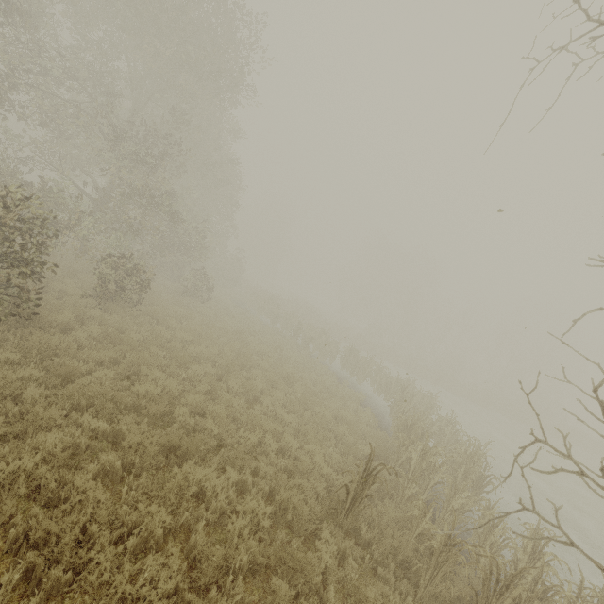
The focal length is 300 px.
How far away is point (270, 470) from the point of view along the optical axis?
6648mm

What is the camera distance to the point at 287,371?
13.7 meters

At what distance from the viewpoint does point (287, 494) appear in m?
5.85

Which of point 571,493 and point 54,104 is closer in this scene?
point 54,104

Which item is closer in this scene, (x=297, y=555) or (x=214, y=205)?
(x=297, y=555)

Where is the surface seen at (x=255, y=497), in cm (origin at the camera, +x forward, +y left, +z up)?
(587, 91, -381)

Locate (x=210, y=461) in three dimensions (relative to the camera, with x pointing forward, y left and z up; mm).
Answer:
(6352, 1915, -3364)

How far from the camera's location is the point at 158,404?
742cm

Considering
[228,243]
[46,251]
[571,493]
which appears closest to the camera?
[46,251]

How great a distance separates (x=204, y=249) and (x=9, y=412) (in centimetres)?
1717

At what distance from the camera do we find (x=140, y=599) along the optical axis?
3.63 meters

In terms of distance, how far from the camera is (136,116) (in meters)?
17.3

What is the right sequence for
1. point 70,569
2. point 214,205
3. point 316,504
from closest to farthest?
point 70,569, point 316,504, point 214,205

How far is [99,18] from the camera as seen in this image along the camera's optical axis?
1484cm

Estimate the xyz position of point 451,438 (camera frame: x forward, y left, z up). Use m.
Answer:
(12.97, -6.42, -5.86)

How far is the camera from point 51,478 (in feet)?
14.3

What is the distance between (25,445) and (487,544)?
904 centimetres

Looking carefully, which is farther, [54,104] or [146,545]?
[54,104]

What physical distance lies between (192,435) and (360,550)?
4.14 meters

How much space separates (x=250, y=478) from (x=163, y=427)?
2488 millimetres

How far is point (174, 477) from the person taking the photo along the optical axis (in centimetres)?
562
